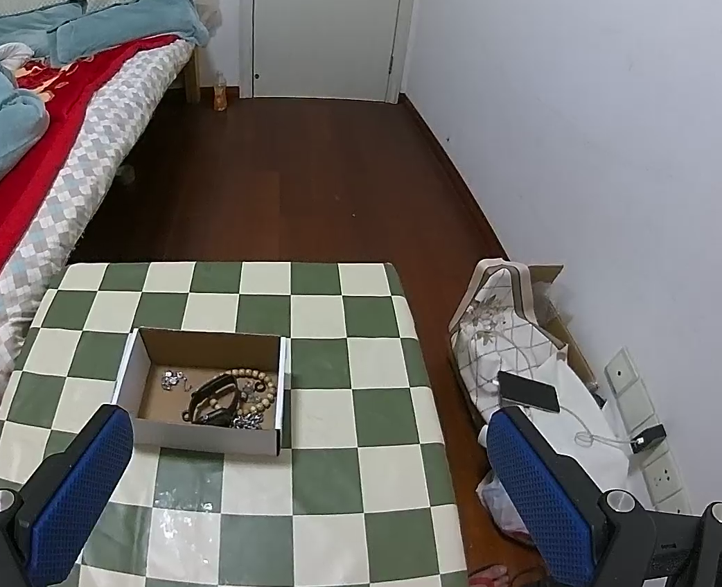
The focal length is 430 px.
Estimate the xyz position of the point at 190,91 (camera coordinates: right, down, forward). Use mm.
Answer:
(-913, -1124, 2036)

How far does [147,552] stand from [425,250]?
126.1 centimetres

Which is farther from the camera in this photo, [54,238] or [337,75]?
[337,75]

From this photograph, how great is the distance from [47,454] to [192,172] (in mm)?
1427

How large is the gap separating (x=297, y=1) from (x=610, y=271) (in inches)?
77.52

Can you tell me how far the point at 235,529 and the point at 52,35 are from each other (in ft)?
7.40

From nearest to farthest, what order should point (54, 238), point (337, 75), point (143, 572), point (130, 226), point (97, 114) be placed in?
point (143, 572)
point (54, 238)
point (97, 114)
point (130, 226)
point (337, 75)

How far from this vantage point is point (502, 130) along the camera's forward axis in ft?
4.35

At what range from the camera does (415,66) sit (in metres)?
2.09

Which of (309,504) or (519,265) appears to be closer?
(309,504)

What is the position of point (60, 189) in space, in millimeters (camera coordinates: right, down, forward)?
(-606, -214, 696)

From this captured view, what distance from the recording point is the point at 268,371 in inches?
20.20

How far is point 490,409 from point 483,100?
1.13 metres

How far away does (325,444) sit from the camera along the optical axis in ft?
1.52

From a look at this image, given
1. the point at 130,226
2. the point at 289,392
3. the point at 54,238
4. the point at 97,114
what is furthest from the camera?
the point at 130,226

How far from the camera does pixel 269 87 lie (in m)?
2.19

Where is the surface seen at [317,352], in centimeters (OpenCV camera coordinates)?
(-5.6, 7.6, 54.9)

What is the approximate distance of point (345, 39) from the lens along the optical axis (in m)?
2.05

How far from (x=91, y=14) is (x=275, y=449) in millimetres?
2163

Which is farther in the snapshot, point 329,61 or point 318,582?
point 329,61

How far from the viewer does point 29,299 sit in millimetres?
538

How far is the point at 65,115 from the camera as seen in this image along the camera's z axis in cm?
86.0

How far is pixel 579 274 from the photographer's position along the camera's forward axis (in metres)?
0.99
